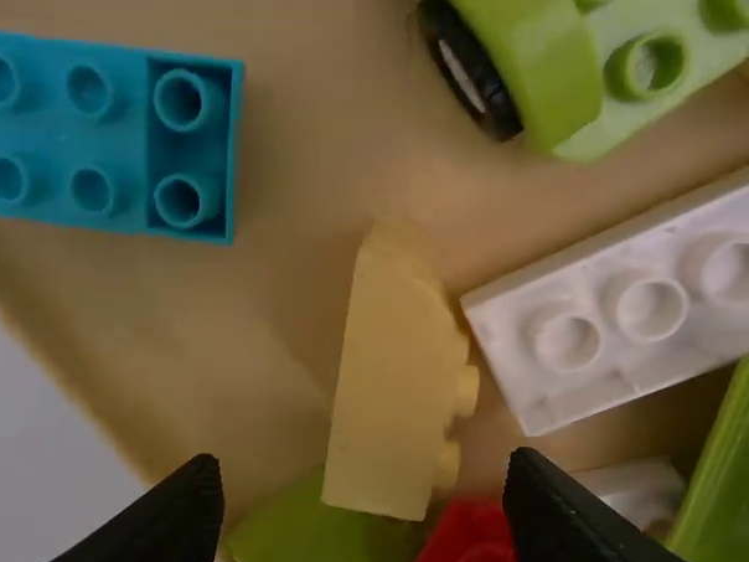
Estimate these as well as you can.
Prompt: Would you say the pale yellow block is less than 1 centimetre from the gripper's fingertips?
Response: No.

Prompt: Give the fingertip-relative position of the white brick, gripper frame. Spell it out.
Response: Right: five centimetres / up: three centimetres / forward: one centimetre.

